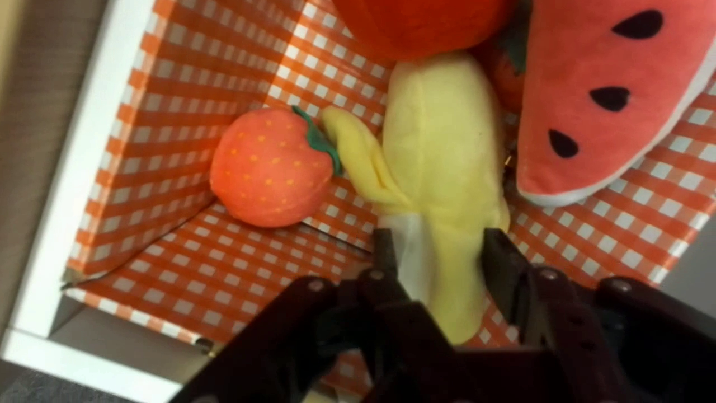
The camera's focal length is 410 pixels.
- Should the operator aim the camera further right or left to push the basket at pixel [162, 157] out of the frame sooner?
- Right.
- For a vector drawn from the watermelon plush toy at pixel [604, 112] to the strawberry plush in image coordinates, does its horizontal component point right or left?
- Left.
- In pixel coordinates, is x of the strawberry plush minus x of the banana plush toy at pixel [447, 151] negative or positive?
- Negative.
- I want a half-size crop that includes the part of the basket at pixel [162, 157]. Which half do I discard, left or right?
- Right.
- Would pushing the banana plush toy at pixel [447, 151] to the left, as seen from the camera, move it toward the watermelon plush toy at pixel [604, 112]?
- No.
